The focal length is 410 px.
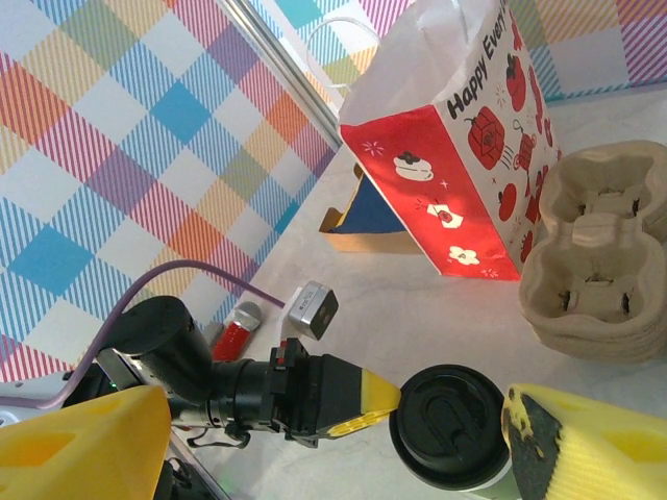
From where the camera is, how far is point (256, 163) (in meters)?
0.904

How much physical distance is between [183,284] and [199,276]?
0.035m

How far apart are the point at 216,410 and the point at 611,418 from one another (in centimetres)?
31.0

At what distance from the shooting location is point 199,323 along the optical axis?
0.851 m

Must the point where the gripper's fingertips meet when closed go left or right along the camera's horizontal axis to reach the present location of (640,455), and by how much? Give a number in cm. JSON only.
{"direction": "right", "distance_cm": 5.1}

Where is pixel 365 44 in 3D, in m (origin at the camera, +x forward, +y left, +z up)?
(0.761, -0.068, 0.387)

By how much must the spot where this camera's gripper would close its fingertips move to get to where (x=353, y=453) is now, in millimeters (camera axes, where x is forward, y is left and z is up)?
(381, -28, -200)

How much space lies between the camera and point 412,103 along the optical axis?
46.6 cm

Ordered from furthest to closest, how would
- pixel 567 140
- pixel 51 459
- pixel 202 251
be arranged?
pixel 202 251 → pixel 567 140 → pixel 51 459

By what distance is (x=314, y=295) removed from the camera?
1.180 ft

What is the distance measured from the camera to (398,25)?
0.459 m

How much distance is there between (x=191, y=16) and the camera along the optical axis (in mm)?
779

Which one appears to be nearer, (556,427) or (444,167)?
(556,427)

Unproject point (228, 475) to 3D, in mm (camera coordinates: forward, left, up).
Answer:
(564, 139, -311)

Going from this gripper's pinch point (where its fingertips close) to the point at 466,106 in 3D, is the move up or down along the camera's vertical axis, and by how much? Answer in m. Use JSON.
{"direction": "up", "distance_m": 0.156}

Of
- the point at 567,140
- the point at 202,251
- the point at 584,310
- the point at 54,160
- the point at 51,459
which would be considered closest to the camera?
the point at 51,459

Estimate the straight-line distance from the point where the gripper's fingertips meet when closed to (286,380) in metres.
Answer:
0.222

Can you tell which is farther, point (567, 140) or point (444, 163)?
point (567, 140)

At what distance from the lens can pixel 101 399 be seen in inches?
3.30

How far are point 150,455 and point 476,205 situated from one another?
37.1 centimetres

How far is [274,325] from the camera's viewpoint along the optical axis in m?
0.705

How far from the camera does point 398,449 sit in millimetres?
300

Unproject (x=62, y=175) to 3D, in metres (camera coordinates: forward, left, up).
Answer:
(0.667, 0.438, 0.125)

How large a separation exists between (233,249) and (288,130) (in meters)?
0.303

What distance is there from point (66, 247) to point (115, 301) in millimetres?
125

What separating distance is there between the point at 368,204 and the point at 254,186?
0.319m
